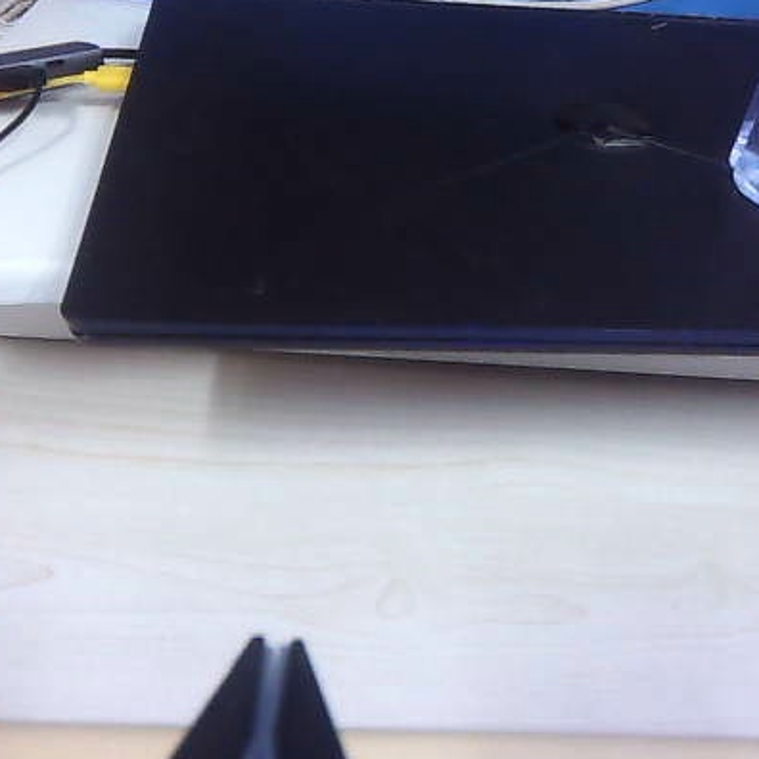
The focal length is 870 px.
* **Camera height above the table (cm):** 23.4
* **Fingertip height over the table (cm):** 14.4
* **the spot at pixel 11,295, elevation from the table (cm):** 4.7
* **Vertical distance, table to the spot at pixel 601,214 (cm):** 8.1
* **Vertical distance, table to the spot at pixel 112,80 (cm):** 6.3
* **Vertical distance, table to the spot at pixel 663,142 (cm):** 8.1
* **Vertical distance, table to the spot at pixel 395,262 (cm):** 8.2
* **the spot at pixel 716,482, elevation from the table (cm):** 0.0
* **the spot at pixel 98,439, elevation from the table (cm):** 0.0
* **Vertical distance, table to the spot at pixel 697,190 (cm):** 8.1
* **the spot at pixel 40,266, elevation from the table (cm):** 5.5
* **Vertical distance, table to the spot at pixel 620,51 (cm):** 7.8
